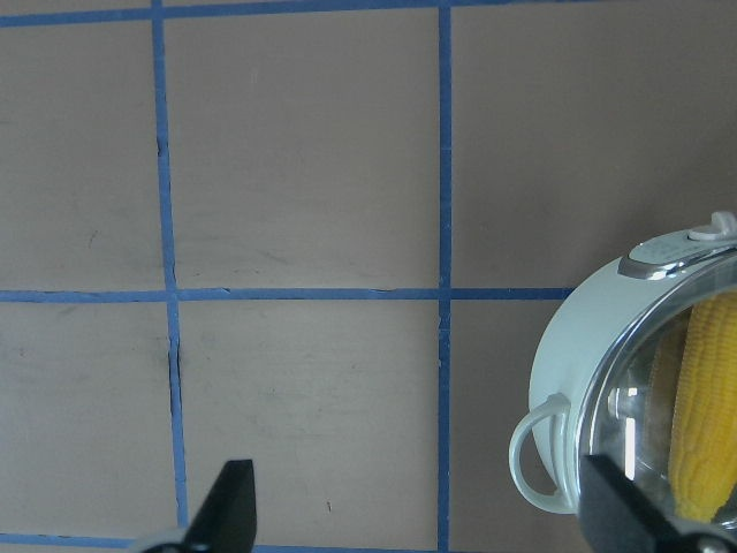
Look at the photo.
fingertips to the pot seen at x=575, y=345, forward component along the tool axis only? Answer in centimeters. about 19.4 cm
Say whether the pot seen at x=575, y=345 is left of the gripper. no
